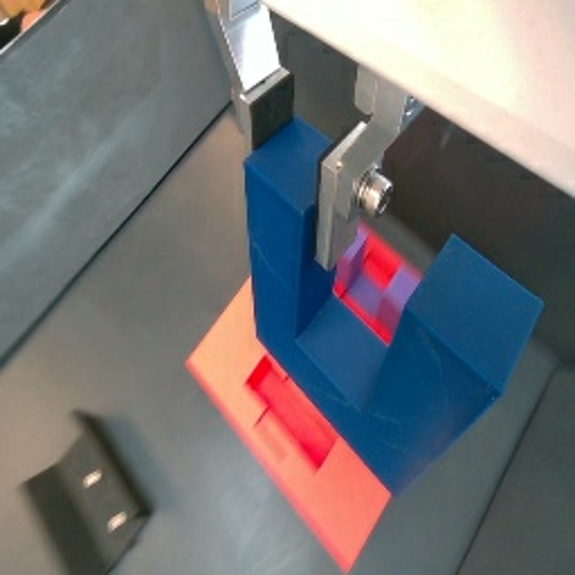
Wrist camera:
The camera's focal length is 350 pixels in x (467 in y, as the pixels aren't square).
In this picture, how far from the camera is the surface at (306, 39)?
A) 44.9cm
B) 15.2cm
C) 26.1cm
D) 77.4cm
A
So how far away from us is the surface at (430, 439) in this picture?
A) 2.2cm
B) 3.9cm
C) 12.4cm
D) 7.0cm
C
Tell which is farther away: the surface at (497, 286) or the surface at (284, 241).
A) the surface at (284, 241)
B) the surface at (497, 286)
A
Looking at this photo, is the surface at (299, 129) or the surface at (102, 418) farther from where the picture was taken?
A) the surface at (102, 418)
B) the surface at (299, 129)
A
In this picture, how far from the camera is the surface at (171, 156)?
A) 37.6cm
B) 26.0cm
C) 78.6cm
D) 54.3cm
D
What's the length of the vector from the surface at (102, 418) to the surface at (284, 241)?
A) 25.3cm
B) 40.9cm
B
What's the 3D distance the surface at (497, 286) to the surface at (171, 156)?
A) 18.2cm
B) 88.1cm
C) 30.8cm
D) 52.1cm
D
